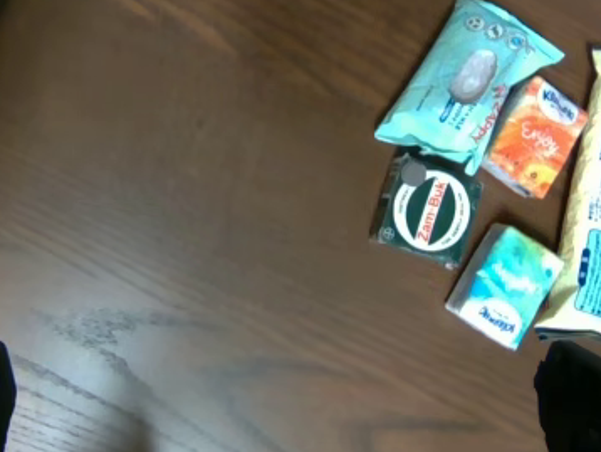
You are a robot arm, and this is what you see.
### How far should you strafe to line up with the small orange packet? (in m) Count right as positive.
0.189

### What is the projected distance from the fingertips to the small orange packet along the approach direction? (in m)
0.288

